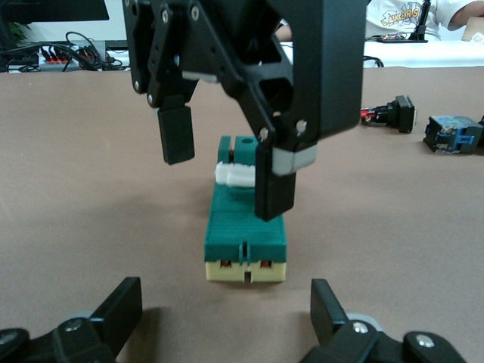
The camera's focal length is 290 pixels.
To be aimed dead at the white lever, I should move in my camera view up.
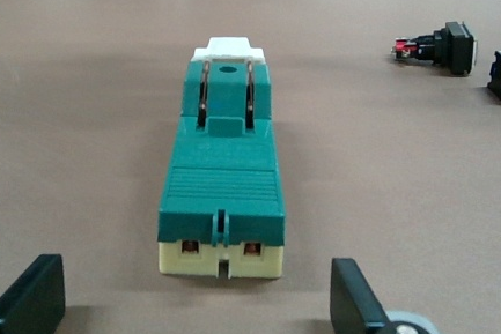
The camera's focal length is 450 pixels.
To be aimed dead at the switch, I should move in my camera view up.
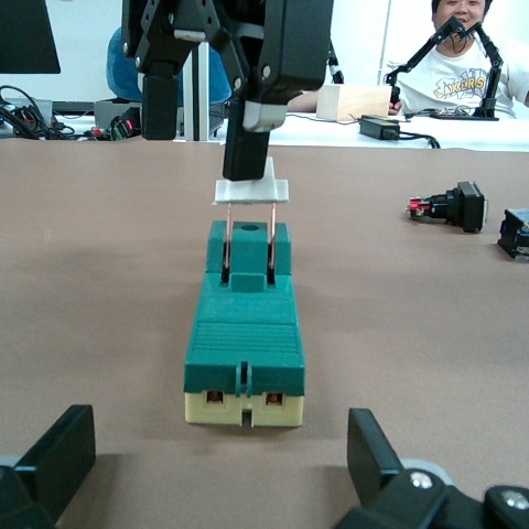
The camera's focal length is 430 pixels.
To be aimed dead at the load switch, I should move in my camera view up.
